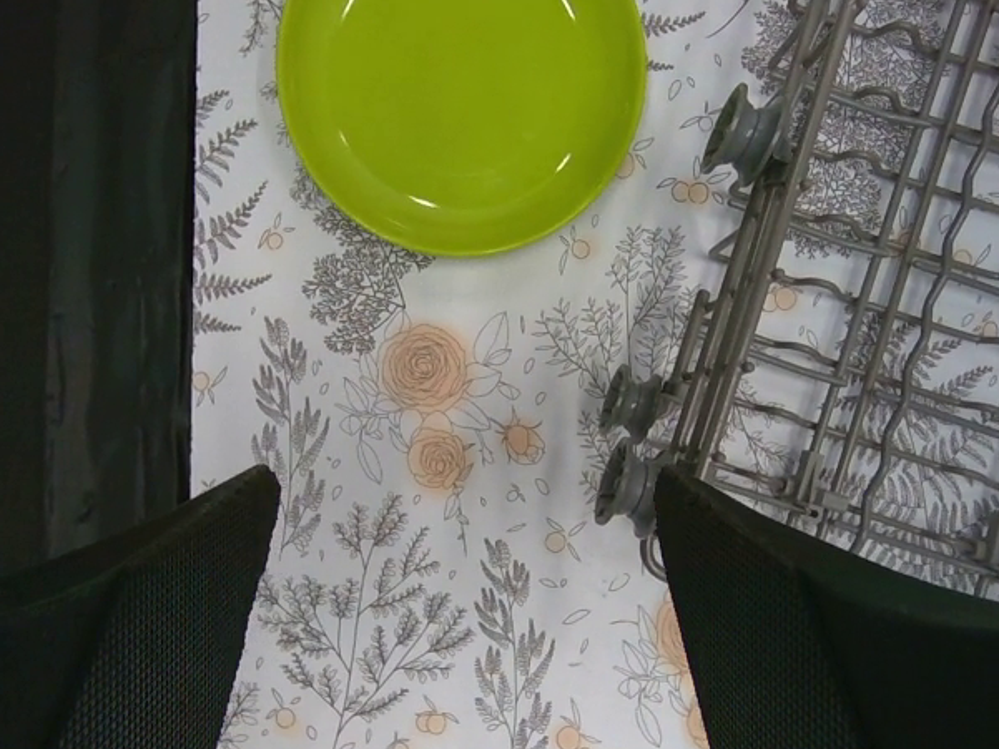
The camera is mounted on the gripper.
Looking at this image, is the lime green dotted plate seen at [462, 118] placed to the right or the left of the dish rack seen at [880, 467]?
left
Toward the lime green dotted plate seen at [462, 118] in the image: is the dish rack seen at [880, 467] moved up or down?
up
